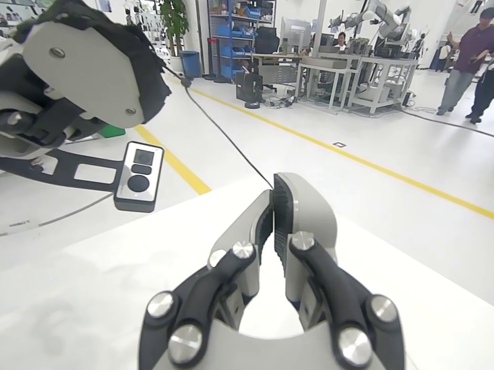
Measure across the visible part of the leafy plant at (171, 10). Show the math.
Actual span ≈ 50.4 cm
Edge pixels: (160, 14), (185, 7)
Span in pixels = √((185 - 160)² + (14 - 7)²) = 26 px
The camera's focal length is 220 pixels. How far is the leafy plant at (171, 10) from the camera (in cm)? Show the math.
Distance = focal length × actual span / span in pixels = 220 × 50.4 / 26 = 426.5 cm
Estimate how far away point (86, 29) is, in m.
0.104
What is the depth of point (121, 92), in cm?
12.7
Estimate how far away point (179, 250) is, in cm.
35.6
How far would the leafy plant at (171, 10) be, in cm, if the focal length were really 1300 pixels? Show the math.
Distance = focal length × actual span / span in pixels = 1300 × 50.4 / 26 = 2520.0 cm
